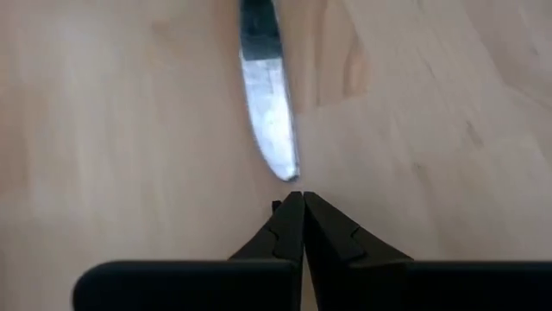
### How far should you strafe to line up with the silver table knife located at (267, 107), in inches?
0.6 in left to line up with the silver table knife located at (267, 107).

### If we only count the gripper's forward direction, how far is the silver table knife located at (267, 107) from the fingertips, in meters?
0.017 m or so.

